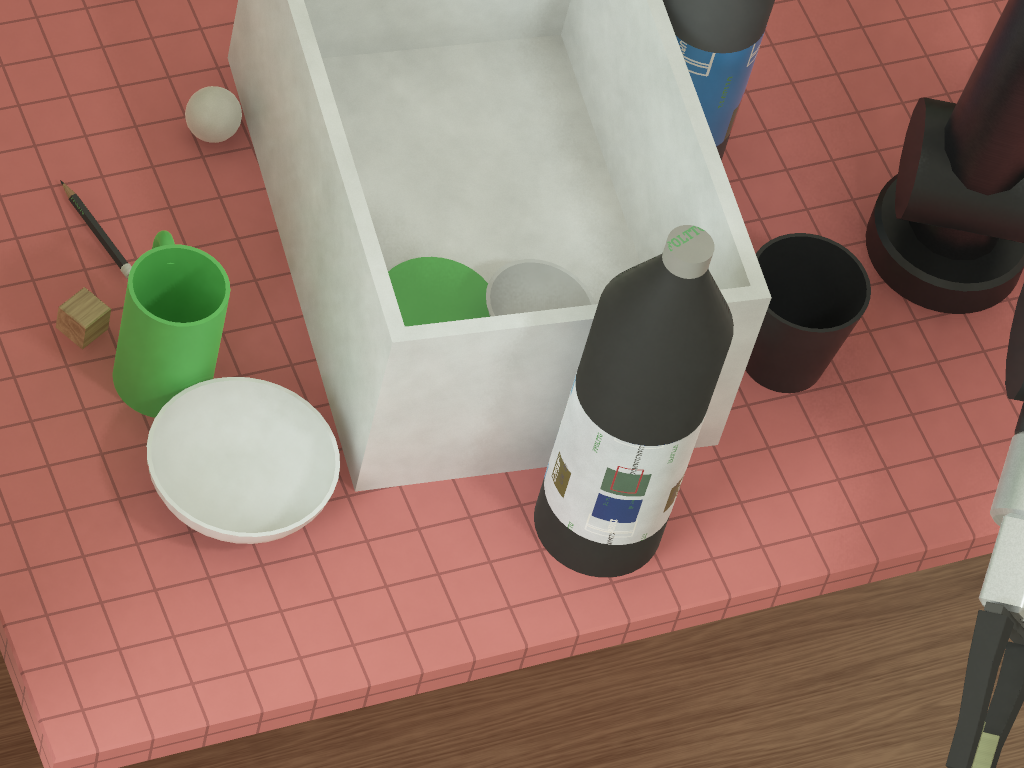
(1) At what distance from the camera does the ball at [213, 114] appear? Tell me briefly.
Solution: From the viewpoint of this photo, the ball at [213, 114] is 10.0ft away.
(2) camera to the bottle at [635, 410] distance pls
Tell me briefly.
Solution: The camera is separated from the bottle at [635, 410] by 9.1ft.
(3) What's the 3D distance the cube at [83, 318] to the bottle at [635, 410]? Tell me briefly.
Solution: Taking depth into account, the cube at [83, 318] and the bottle at [635, 410] are 1.3ft apart.
